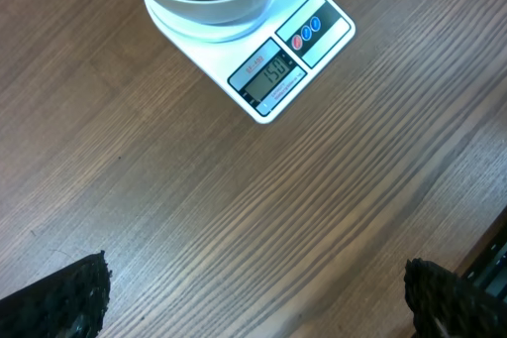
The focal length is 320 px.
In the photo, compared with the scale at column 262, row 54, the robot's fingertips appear lower.
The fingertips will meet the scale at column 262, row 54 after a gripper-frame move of 0.3 cm left, 2.5 cm up and 27.6 cm forward.
